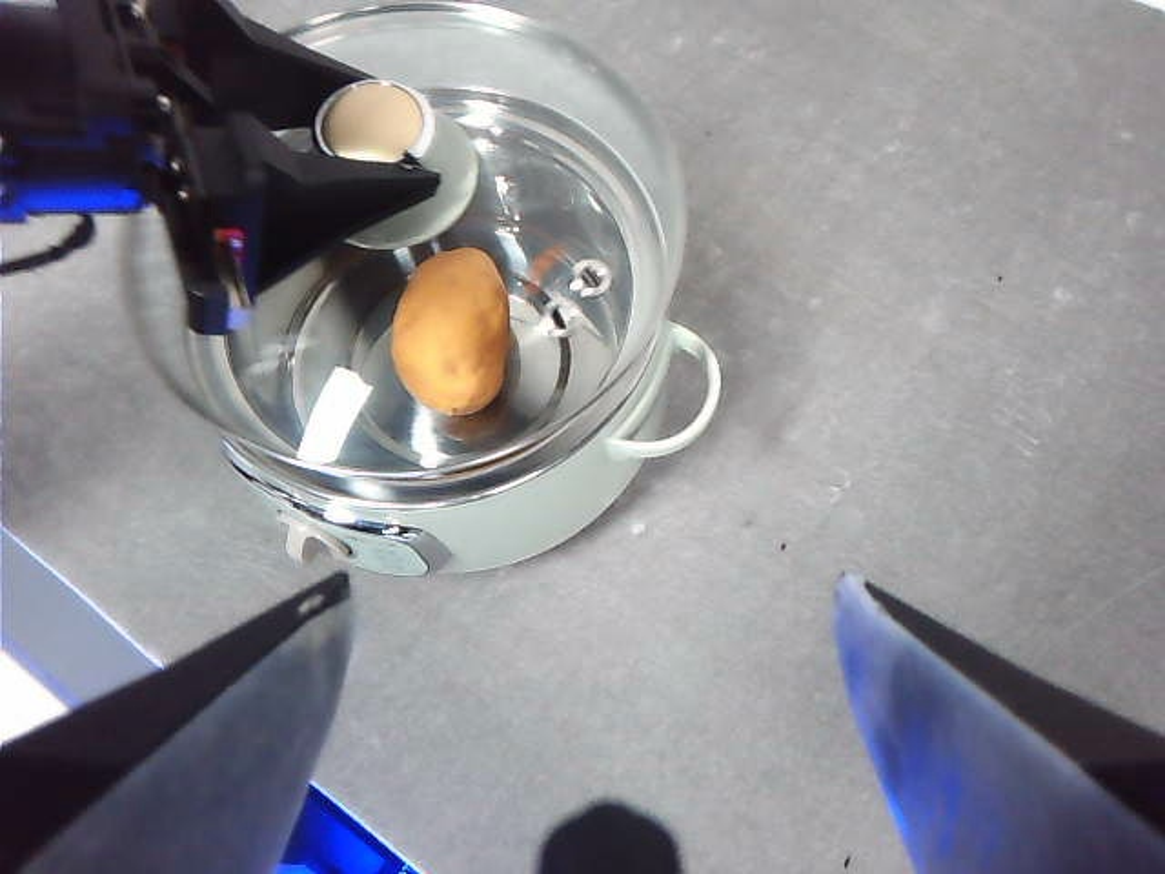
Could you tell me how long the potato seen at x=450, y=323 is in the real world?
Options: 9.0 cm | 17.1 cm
9.0 cm
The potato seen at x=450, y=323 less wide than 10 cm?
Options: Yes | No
Yes
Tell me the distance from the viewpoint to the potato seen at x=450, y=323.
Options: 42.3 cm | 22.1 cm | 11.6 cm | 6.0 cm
42.3 cm
